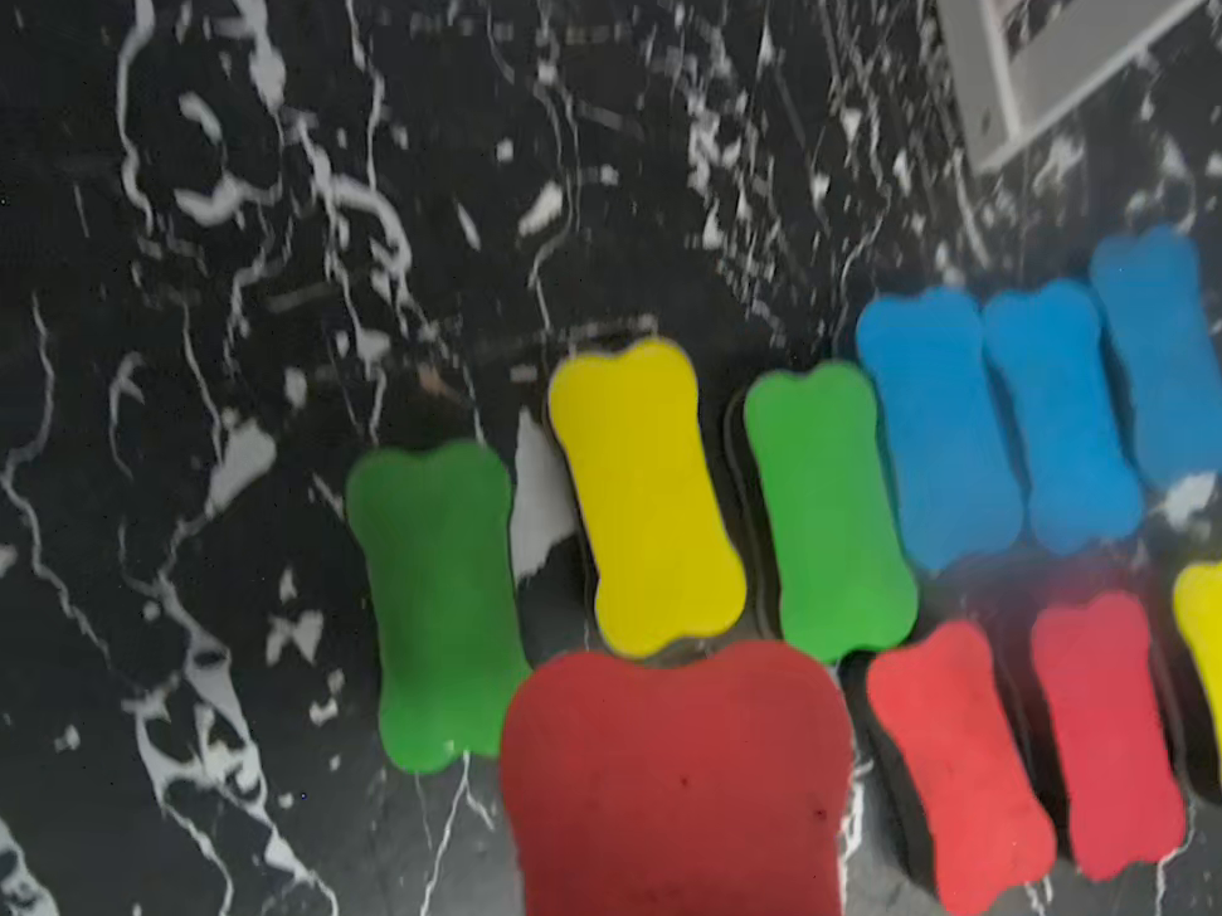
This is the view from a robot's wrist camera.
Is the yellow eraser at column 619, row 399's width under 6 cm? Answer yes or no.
yes

